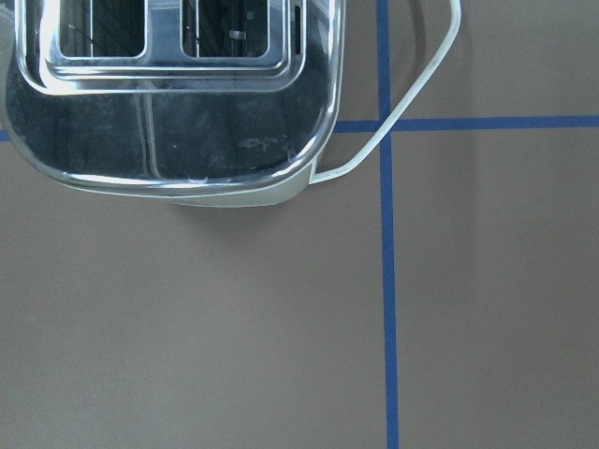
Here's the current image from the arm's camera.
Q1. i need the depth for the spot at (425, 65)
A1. 14.4in

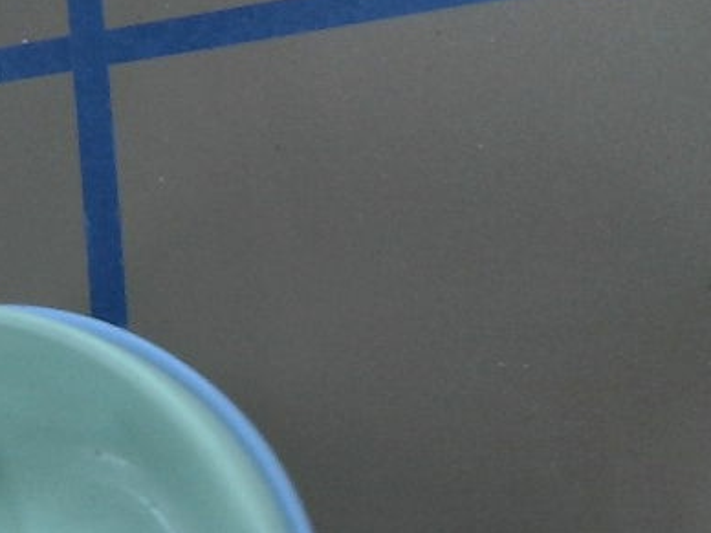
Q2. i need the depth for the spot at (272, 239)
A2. 8.4in

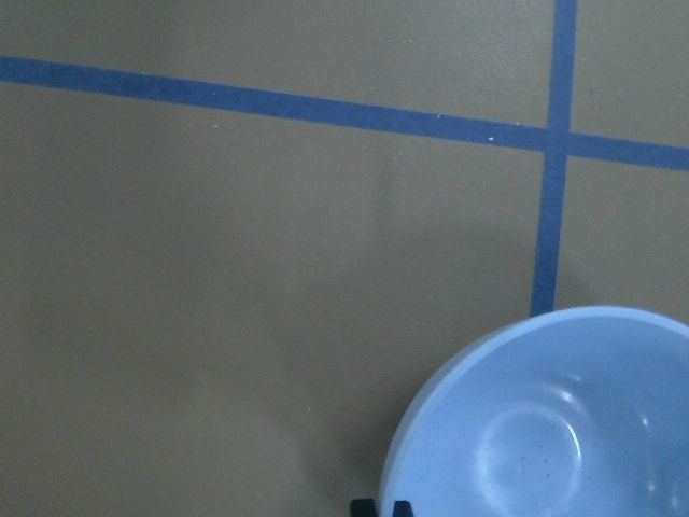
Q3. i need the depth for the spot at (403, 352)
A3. 8.0in

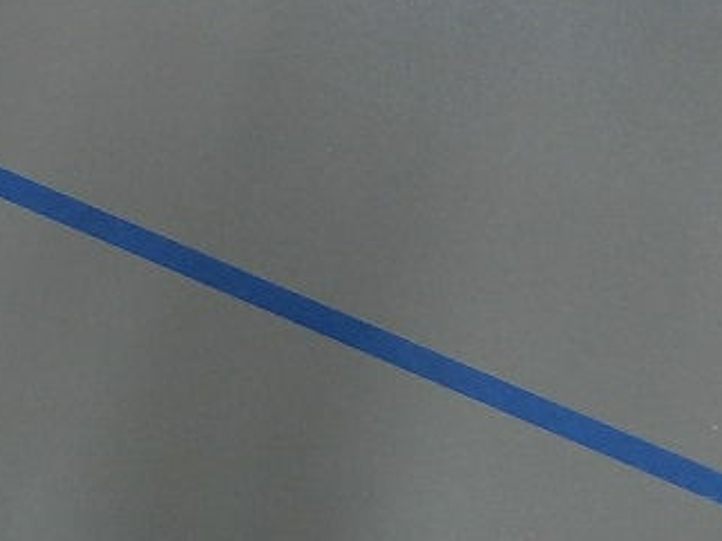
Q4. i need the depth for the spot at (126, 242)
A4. 14.7in

